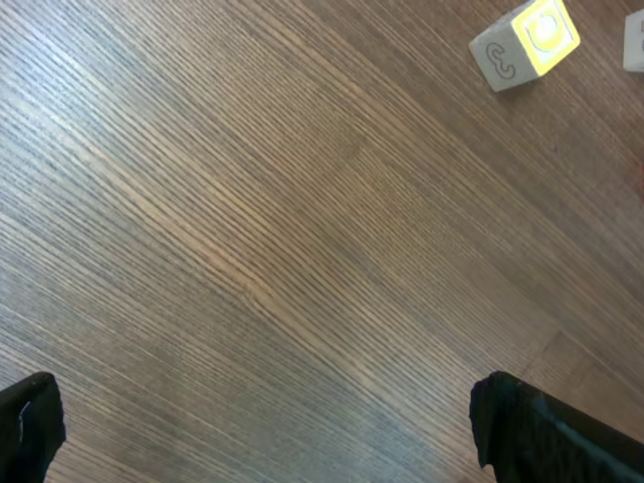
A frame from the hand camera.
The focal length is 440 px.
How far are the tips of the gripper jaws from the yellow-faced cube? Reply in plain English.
Right now, the yellow-faced cube is 0.203 m from the gripper tips.
